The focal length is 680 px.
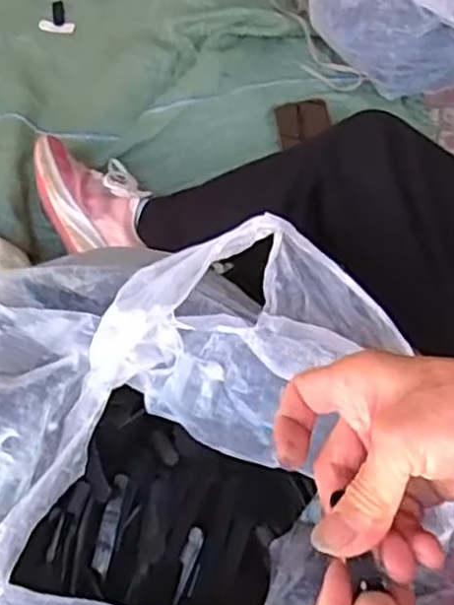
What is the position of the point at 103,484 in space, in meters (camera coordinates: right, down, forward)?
(-0.079, 0.115, 0.475)

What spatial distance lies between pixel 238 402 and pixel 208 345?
45mm

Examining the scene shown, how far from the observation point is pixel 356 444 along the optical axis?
1.050 ft

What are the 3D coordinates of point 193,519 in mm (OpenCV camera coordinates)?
(-20, 135, 469)

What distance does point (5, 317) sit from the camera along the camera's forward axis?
45.0cm

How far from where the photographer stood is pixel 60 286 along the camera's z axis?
1.547ft

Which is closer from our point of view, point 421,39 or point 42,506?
point 42,506

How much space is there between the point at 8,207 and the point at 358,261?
504 mm

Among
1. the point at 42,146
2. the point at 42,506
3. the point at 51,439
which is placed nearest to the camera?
the point at 42,506

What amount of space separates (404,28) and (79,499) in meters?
0.743

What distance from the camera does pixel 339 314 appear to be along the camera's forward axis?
49.1 cm

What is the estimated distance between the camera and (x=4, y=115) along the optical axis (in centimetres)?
97.0

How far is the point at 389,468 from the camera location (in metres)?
0.279

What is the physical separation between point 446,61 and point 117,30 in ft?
1.663

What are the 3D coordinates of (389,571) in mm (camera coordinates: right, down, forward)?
(65, 104, 288)

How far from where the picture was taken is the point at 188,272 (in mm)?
464

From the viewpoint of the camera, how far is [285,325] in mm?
456

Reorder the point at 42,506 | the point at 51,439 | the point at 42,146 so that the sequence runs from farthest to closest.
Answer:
the point at 42,146 > the point at 51,439 > the point at 42,506

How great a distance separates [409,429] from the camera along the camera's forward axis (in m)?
0.276

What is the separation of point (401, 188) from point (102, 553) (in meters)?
0.349

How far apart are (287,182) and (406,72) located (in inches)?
15.35

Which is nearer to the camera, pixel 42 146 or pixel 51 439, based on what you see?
pixel 51 439
